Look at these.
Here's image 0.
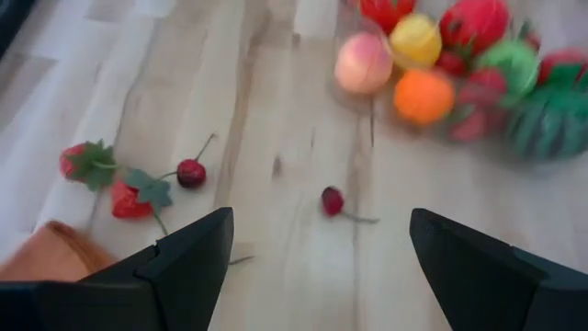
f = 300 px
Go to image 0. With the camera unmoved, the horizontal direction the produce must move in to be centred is left.
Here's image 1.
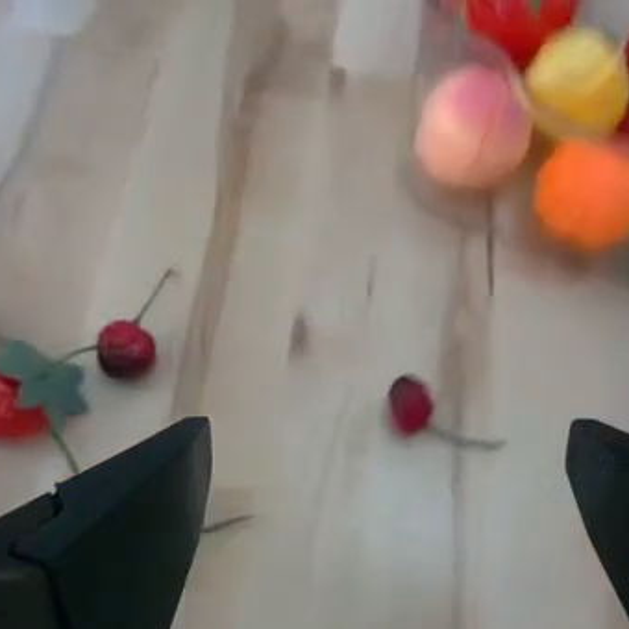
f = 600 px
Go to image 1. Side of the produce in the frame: right.
